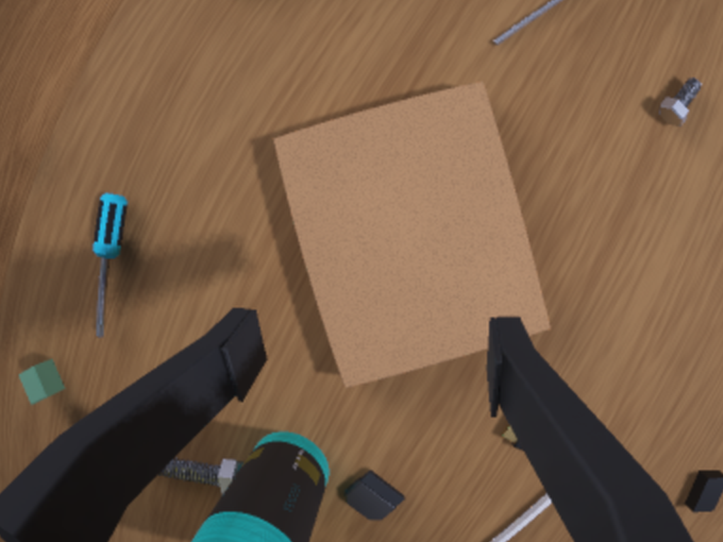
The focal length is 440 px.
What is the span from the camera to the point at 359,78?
10.28 inches

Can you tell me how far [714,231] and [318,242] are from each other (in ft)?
0.898

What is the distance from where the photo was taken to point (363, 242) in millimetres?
246

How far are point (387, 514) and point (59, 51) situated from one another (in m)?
1.408

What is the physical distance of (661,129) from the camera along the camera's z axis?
0.240m

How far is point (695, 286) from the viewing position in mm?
246

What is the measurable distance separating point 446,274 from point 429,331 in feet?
0.110

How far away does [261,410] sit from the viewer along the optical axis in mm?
288

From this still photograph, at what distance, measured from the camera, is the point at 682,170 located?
0.789ft

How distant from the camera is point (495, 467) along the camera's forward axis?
274 mm

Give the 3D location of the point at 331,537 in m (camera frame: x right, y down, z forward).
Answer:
(-0.031, 0.199, 0.293)

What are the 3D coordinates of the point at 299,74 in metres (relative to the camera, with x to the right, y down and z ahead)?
(-0.044, -0.125, 0.265)

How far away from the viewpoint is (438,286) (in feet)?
0.798

